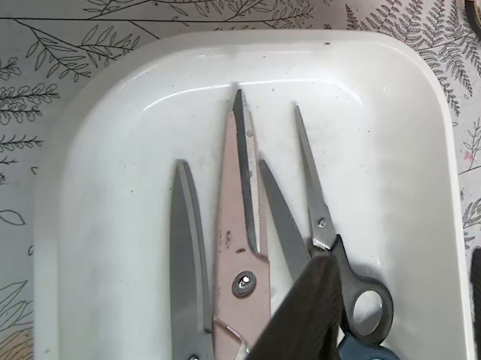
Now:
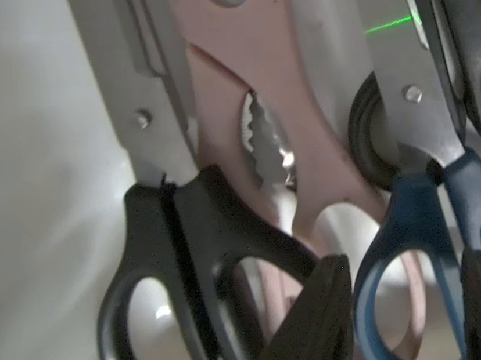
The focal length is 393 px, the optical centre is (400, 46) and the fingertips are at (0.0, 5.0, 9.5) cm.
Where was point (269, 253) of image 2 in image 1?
out of view
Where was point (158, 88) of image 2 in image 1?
[206, 340]
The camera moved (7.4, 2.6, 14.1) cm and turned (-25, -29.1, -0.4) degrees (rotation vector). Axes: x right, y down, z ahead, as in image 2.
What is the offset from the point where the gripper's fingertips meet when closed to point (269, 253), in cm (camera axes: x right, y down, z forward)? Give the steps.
Same point in image 1: out of view, so can't triangulate
Depth by eye ≈ 9.2 cm
Right of the camera ≈ -3.1 cm
Down from the camera ≈ 4.5 cm
From the fingertips = (right, down, depth) - fingertips = (-3.1, 4.5, 9.2) - (0.0, 5.0, 9.5) = (-3.1, -0.5, -0.3) cm
Would the fingertips close on that exact spot? maybe
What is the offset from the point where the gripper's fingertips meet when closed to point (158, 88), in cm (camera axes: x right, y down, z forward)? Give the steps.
Same point in image 1: (206, 340)
Lens distortion: small
Without the rotation = (206, 340) rotated by (25, 29.1, 0.4) degrees = (434, 112)
Disparity in x = 434 - 158 = 276 px
Pixels from centre = 434 - 400 = 34 px
Depth = (focal length × move right - pixels from centre × move ahead) / disparity = (393 × 7.4 - 34 × 14.1) / 276 = (2908.2 - 479.4) / 276 = 2428.8 / 276 = 8.8 cm
Right of the camera = (x - centre x) × depth / focal length = (158 - 400) × 8.8 / 393 = -5.4 cm
Down from the camera = (y - centre y) × depth / focal length = (88 - 46) × 8.8 / 393 = 0.9 cm
From the fingertips = (right, down, depth) - fingertips = (-5.4, 0.9, 8.8) - (0.0, 5.0, 9.5) = (-5.4, -4.1, -0.7) cm
Would the fingertips close on that exact spot? no
